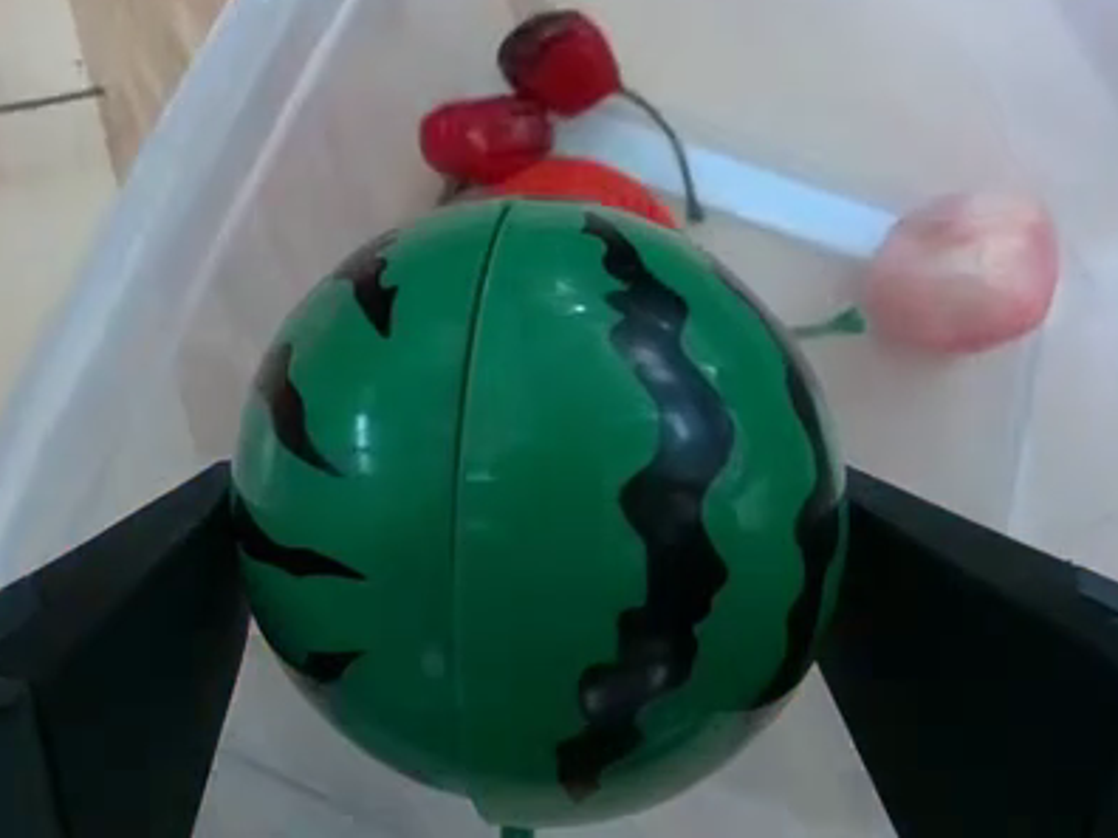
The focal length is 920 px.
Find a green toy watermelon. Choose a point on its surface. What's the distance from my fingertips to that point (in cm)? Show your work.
Where the fingertips would meet: at (515, 499), depth ≈ 11.0 cm
Green toy watermelon: at (543, 512), depth ≈ 7.1 cm
Forward = object depth - fingertip depth = 7.1 - 11.0 = -3.9 cm
Right of the fingertips ≈ -0.1 cm
Down from the fingertips ≈ -0.6 cm
Total distance = √(forward² + right² + down²) = √((-3.9)² + (-0.1)² + (-0.6)²) = 3.9 cm
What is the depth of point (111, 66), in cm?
19.1
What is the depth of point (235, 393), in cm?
17.1
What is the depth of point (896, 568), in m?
0.082
